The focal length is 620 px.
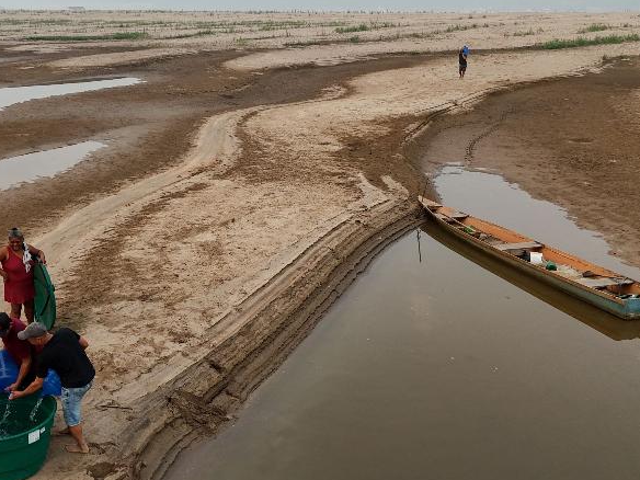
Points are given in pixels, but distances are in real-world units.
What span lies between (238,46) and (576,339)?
45995 mm

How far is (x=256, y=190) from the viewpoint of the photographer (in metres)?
16.6

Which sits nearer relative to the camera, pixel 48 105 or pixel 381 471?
pixel 381 471

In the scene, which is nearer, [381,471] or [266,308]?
[381,471]

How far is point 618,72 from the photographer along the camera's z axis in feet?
125

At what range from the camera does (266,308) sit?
10.9 meters

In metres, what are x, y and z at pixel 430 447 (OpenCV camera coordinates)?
(1.41, 2.70, 8.24)

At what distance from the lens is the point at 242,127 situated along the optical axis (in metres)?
23.8

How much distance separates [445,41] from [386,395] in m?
50.4

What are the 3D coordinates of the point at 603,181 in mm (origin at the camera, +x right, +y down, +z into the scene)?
(8298, -1734, 19228)

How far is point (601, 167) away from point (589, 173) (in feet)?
2.56

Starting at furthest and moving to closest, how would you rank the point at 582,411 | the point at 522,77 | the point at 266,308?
1. the point at 522,77
2. the point at 266,308
3. the point at 582,411

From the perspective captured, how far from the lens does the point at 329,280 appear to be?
12.7 m

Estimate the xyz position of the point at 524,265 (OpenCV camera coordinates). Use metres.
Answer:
(4.21, 0.53, 13.38)

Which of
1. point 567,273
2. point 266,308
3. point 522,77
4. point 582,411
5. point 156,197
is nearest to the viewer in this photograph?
point 582,411

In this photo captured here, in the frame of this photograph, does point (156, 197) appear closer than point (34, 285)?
No

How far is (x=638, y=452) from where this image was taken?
8.40 m

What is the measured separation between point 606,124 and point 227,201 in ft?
56.8

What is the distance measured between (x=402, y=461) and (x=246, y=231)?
23.0ft

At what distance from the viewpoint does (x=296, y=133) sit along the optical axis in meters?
22.9

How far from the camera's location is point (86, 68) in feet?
133

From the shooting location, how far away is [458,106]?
2871 centimetres

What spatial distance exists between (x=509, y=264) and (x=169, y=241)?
24.3ft
